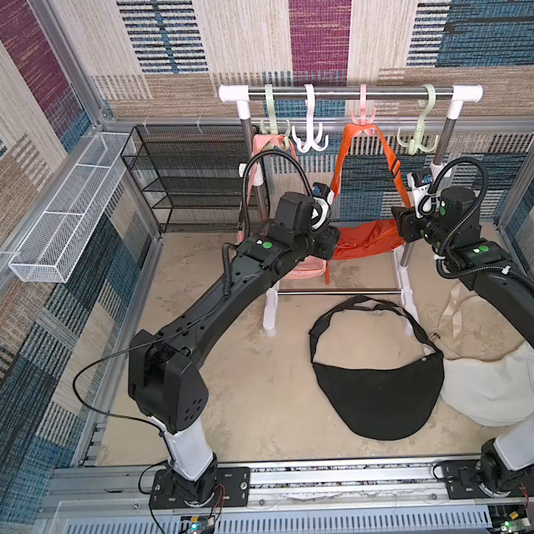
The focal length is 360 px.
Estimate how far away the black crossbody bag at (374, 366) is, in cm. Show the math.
Physical size: about 35.7 cm
Edge pixels: (322, 313), (427, 418)
Size in pixels = sqrt((427 - 322)^2 + (418 - 313)^2) = 148 px
Depth = focal length * physical size / size in pixels = 360 * 35.7 / 148 = 86.8 cm
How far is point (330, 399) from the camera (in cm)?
84.9
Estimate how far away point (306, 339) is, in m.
0.949
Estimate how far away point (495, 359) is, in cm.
91.4
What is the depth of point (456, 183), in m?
1.151
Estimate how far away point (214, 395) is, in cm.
87.4
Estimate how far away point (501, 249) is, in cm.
60.2
